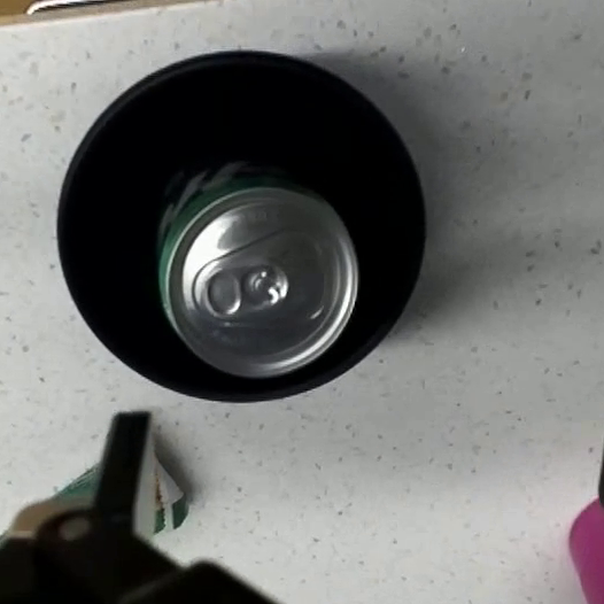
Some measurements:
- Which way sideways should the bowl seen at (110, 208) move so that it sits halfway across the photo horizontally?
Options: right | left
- right
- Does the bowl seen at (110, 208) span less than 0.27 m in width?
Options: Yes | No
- Yes
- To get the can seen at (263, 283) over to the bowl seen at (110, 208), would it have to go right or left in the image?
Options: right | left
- left
